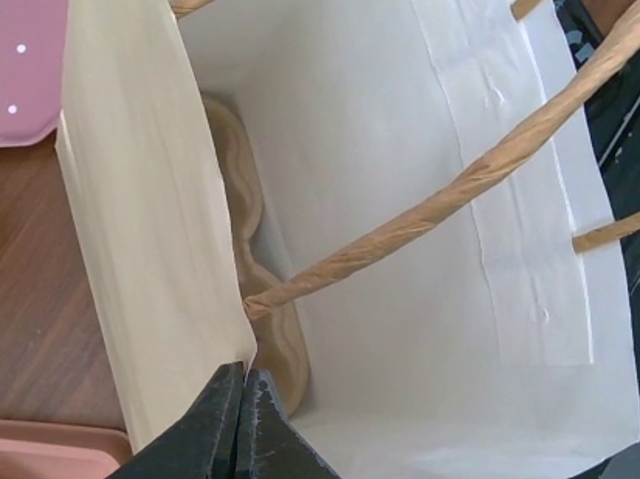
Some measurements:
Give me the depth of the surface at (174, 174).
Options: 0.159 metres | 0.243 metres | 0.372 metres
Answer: 0.159 metres
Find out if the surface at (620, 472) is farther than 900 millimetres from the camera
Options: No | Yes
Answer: No
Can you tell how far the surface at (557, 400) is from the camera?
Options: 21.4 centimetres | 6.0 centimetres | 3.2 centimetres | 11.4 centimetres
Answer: 21.4 centimetres
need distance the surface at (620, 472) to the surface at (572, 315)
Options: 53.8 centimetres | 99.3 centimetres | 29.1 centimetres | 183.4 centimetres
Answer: 29.1 centimetres
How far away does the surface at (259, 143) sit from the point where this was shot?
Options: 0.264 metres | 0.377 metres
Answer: 0.377 metres
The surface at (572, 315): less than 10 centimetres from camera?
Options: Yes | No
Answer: No
